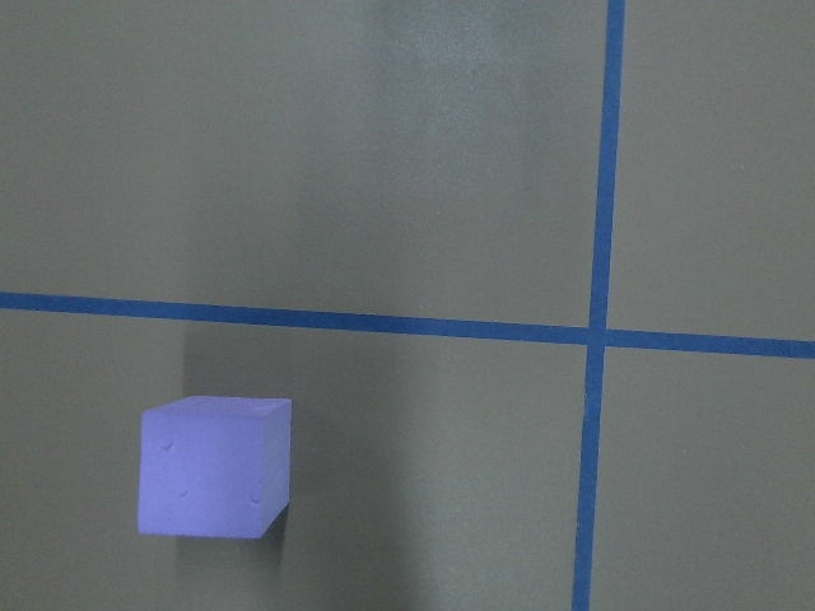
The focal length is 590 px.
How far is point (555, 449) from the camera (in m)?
0.343
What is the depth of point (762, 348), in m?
0.341
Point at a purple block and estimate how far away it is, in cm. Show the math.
Location: (213, 480)
Endpoints: (140, 464), (289, 469)
Span in pixels = √((289 - 140)² + (469 - 464)²) = 149 px
Actual span ≈ 7.9 cm
Depth = focal length · actual span / span in pixels = 590 · 7.9 / 149 = 31.3 cm
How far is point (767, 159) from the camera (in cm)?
34.2
